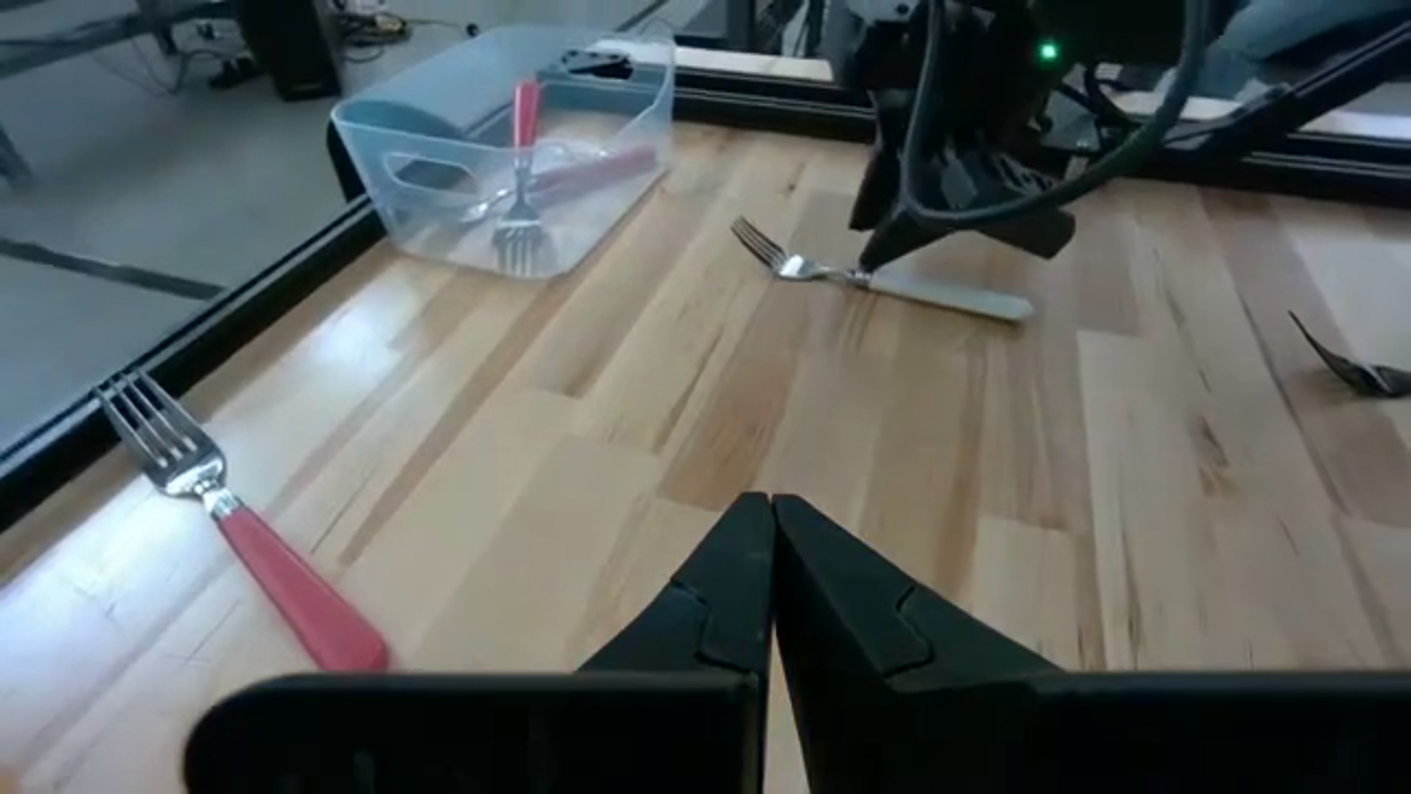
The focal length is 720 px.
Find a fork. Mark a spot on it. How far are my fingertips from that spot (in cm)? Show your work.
Where the fingertips would meet: at (776, 528), depth ≈ 11.0 cm
Fork: at (1006, 307), depth ≈ 37.8 cm
Forward = object depth - fingertip depth = 37.8 - 11.0 = 26.8 cm
Right of the fingertips ≈ 14.7 cm
Down from the fingertips ≈ -7.0 cm
Total distance = √(forward² + right² + down²) = √(26.8² + 14.7² + (-7.0)²) = 31.4 cm
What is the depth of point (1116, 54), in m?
0.248
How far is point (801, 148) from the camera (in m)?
0.539
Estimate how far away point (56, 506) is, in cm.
28.6
